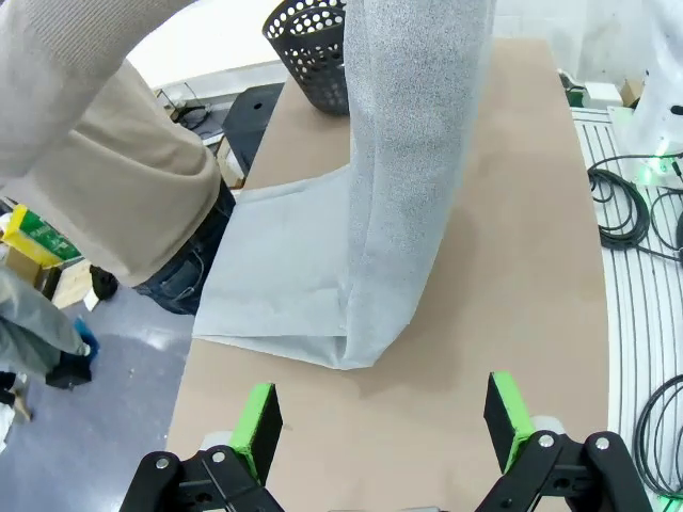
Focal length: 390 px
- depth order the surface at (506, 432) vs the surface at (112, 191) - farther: the surface at (112, 191)
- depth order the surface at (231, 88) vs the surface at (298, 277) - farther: the surface at (231, 88)
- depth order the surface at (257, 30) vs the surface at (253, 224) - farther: the surface at (257, 30)
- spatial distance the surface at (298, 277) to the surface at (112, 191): 12.1 inches
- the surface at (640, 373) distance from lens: 18.6 inches
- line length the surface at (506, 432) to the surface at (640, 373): 23.3 inches
